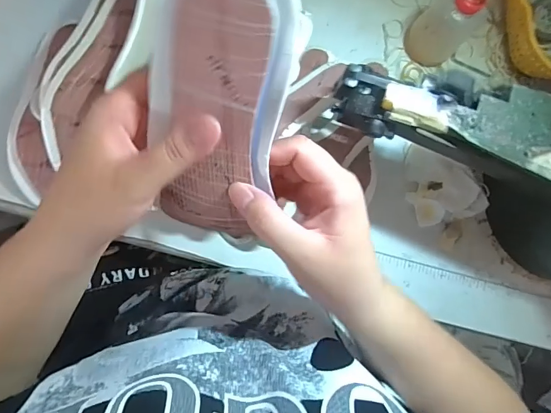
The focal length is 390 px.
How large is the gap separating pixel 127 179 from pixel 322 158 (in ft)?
0.37

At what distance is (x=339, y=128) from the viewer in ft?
1.45

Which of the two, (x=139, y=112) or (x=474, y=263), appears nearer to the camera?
(x=139, y=112)

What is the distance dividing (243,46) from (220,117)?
0.141 feet

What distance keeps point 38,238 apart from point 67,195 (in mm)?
40

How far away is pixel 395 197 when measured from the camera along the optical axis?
19.36 inches

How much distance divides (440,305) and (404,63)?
1.026ft

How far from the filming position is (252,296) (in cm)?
38.7

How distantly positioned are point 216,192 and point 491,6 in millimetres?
489

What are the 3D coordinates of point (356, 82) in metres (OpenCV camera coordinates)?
(0.070, -0.107, 0.321)

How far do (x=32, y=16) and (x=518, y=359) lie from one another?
151.1 centimetres

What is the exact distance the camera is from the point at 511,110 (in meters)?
0.31

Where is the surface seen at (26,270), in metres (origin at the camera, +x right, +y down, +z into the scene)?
(-0.154, 0.038, 0.251)

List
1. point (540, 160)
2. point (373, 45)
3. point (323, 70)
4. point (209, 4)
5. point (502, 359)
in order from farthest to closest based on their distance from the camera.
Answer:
point (502, 359) → point (373, 45) → point (323, 70) → point (540, 160) → point (209, 4)

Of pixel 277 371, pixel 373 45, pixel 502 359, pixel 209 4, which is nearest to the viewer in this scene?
pixel 209 4

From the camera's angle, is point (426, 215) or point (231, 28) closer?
point (231, 28)

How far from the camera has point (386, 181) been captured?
19.19 inches

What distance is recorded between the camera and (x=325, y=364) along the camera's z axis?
0.26 metres

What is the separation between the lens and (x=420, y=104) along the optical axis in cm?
30.2

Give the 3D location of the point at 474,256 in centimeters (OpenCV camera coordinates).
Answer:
(25.8, 6.1, 50.0)

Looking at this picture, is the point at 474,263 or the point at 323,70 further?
the point at 474,263

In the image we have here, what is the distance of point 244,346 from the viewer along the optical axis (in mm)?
281

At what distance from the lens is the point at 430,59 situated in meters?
0.47
